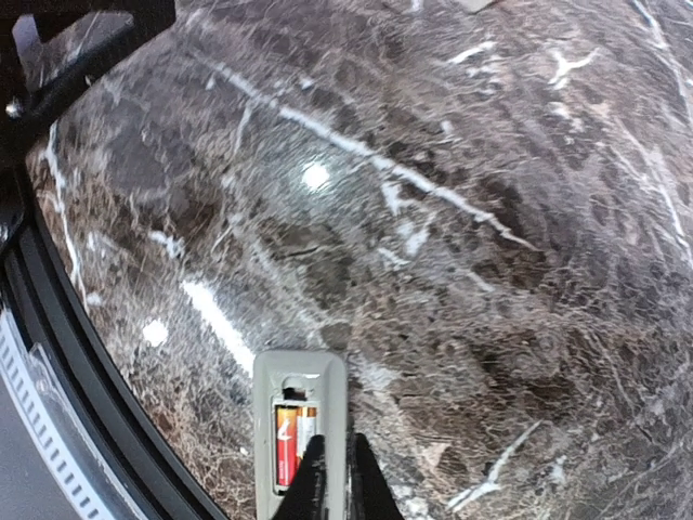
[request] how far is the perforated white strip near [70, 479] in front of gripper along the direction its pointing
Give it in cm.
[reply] 4.5 centimetres
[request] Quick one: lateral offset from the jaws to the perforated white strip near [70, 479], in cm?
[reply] left 20.3 centimetres
